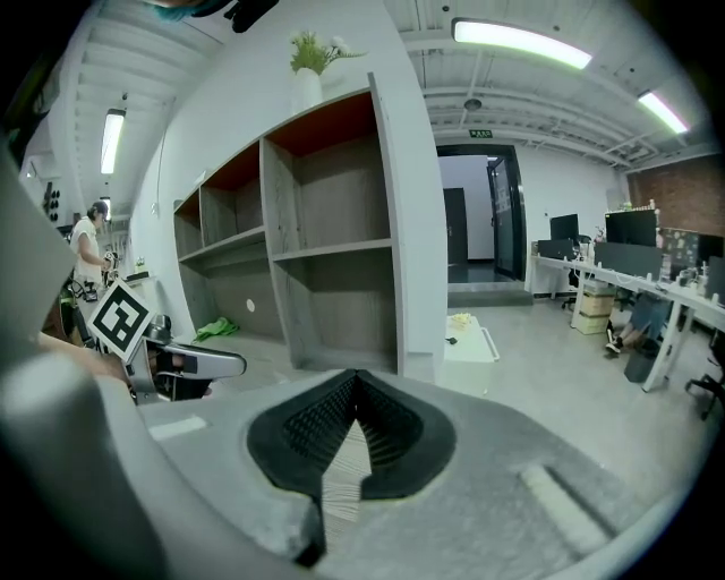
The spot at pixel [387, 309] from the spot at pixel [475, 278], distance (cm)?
They're about 303.0 cm apart.

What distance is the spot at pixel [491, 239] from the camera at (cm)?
292.9 cm.

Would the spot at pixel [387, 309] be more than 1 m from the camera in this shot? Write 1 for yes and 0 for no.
0

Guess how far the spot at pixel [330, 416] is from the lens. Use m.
Somewhere near 0.078 m.

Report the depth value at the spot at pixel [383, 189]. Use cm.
The depth is 34.4 cm.

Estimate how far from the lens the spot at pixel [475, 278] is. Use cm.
Approximately 271.7 cm.

